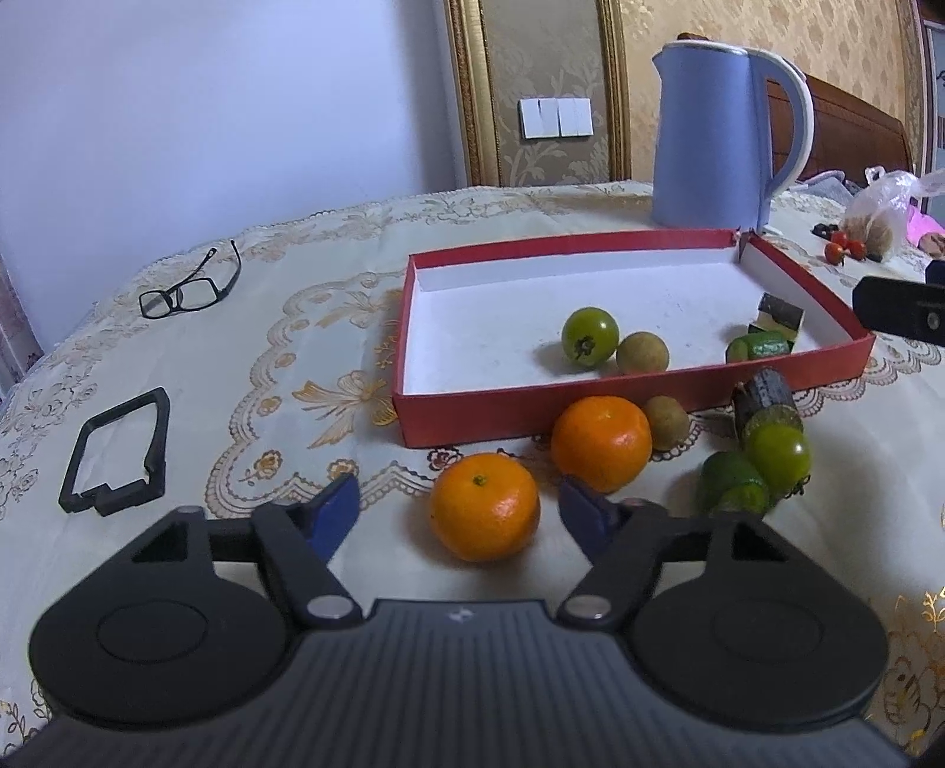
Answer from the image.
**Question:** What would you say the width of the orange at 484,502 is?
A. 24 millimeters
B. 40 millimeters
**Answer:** B

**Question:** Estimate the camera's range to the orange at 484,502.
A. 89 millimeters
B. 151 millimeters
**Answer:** B

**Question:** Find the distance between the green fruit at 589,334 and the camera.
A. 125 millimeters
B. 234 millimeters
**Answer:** B

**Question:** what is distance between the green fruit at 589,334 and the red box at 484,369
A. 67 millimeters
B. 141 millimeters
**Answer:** A

